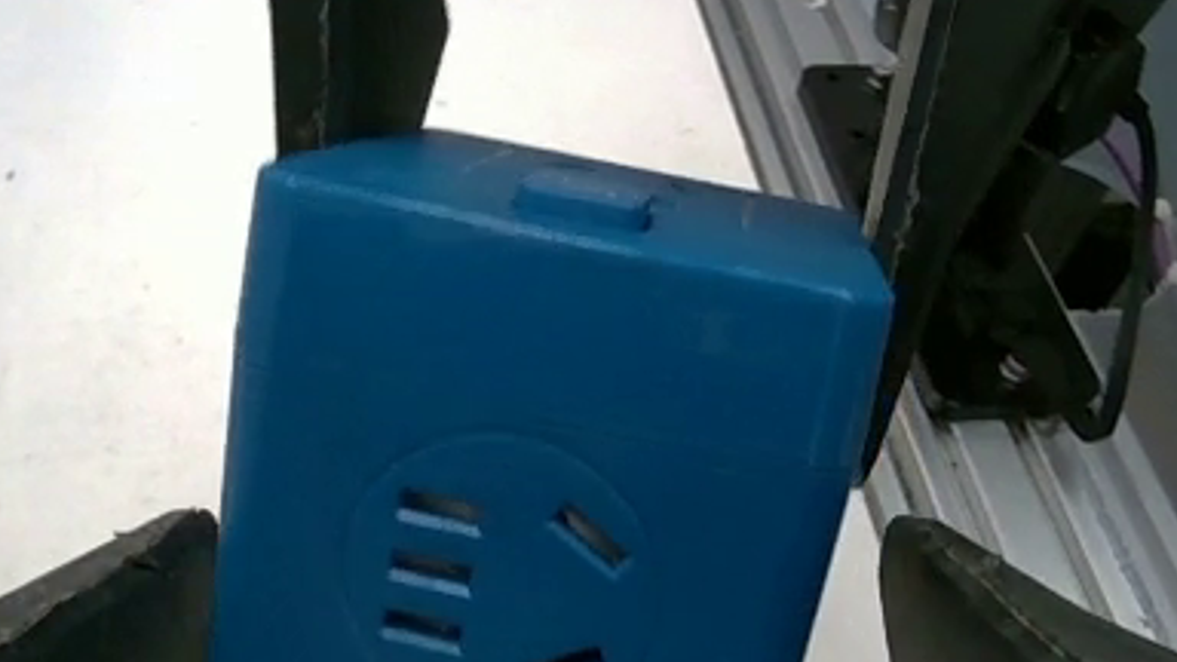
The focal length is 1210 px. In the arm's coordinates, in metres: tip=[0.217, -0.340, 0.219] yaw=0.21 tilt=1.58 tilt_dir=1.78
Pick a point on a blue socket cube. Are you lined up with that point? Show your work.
Blue socket cube: pixel (556, 393)
Spot straight below the gripper: (546, 541)
Gap right in the image: about -0.002 m
Gap up in the image: about -0.013 m (as if seen from straight overhead; perspective puts the point's pixel above the landing spot)
Image right, in the arm's axes = (cos(yaw), sin(yaw)) = (cos(0.21), sin(0.21)) = (0.978, 0.208)
Image up, in the arm's axes = (-sin(yaw), cos(yaw)) = (-0.208, 0.978)
Move = gap right * image right + gap up * image up = -0.002 * (0.978, 0.208) + (-0.013) * (-0.208, 0.978) = (0.001, -0.013) m
Goal = tip + move = (0.217, -0.340) + (0.001, -0.013) = (0.218, -0.353) m
Length of the move = sqrt(0.001^2 + (-0.013)^2) = 0.013 m
Lined up (within 0.02 m)? 0.013 < 0.02, so yes
